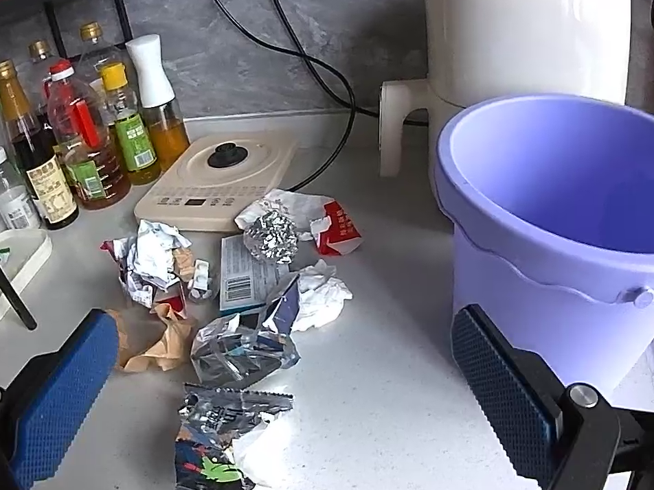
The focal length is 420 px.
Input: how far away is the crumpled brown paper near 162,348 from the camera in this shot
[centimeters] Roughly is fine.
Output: Somewhere near 30 cm.
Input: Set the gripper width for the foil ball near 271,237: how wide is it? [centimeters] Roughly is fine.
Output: Somewhere near 5 cm.
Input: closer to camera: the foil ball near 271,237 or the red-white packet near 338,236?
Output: The foil ball is in front.
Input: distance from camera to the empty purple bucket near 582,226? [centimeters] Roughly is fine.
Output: Around 28 cm.
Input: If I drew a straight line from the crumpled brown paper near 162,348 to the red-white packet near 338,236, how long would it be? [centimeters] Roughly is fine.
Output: It comes to 20 cm.
